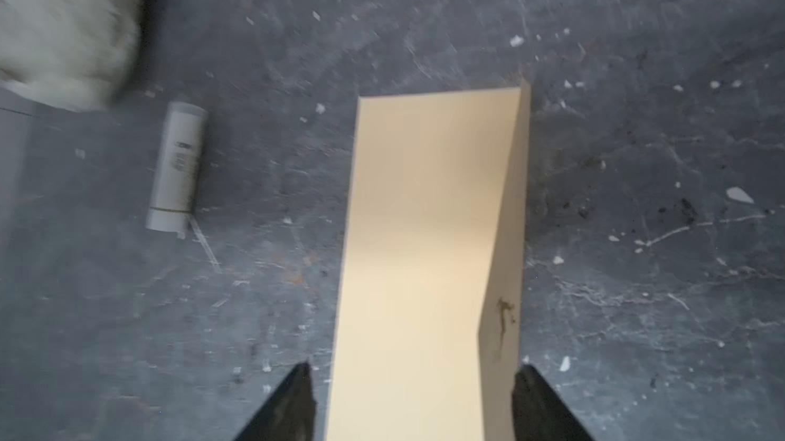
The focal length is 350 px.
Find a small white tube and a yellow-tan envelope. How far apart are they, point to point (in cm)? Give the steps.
Small white tube: pixel (177, 167), depth ~ 28.3 cm
Yellow-tan envelope: pixel (424, 245), depth ~ 20.5 cm
Offset in the image plane ~ 19.9 cm
Depth offset = 28.3 - 20.5 = 7.8 cm
Straight-line distance = sqrt(offset in the image plane**2 + depth offset**2) = sqrt(19.9**2 + 7.8**2) = 21.4 cm
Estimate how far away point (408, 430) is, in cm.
19.4
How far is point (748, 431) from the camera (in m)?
0.139
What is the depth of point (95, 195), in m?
0.365
